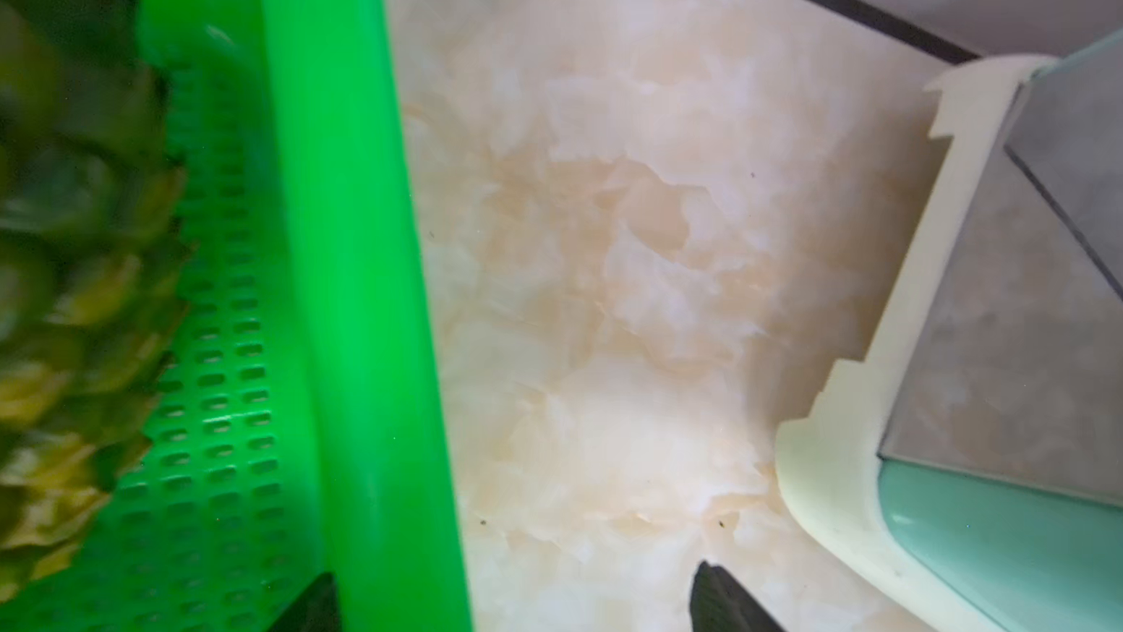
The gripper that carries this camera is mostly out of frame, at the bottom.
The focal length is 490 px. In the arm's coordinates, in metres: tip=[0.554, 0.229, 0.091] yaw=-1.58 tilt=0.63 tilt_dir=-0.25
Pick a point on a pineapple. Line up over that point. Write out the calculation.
Pineapple: pixel (14, 254)
Spot straight below the gripper: (490, 521)
Offset right in the image ≈ -0.078 m
Offset up in the image ≈ 0.055 m
Image right, in the arm's axes = (cos(yaw), sin(yaw)) = (cos(-1.58), sin(-1.58)) = (-0.009, -1.000)
Image up, in the arm's axes = (-sin(yaw), cos(yaw)) = (1.000, -0.009)
Move = offset right × image right + offset up × image up = -0.078 × (-0.009, -1.000) + 0.055 × (1.000, -0.009) = (0.056, 0.078) m
Goal = tip + move = (0.554, 0.229) + (0.056, 0.078) = (0.610, 0.307) m
Distance to move = √(0.056² + 0.078²) = 0.096 m
Lined up already (within 0.02 m)? 0.096 ≥ 0.02, so no
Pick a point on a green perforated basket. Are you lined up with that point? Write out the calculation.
Green perforated basket: pixel (236, 510)
Spot straight below the gripper: (490, 521)
Offset right in the image ≈ -0.075 m
Offset up in the image ≈ 0.006 m
Image right, in the arm's axes = (cos(yaw), sin(yaw)) = (cos(-1.58), sin(-1.58)) = (-0.009, -1.000)
Image up, in the arm's axes = (-sin(yaw), cos(yaw)) = (1.000, -0.009)
Move = offset right × image right + offset up × image up = -0.075 × (-0.009, -1.000) + 0.006 × (1.000, -0.009) = (0.007, 0.075) m
Goal = tip + move = (0.554, 0.229) + (0.007, 0.075) = (0.561, 0.304) m
Distance to move = √(0.007² + 0.075²) = 0.075 m
Lined up (within 0.02 m)? 0.075 ≥ 0.02, so no
